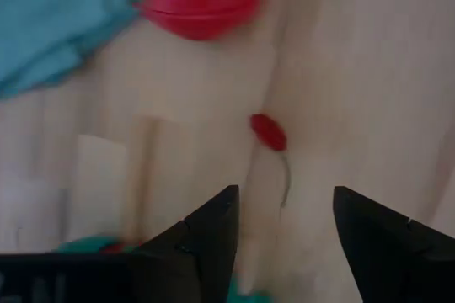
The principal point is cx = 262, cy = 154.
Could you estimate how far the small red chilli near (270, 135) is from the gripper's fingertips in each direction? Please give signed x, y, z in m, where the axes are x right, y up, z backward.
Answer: (-0.004, 0.032, -0.079)
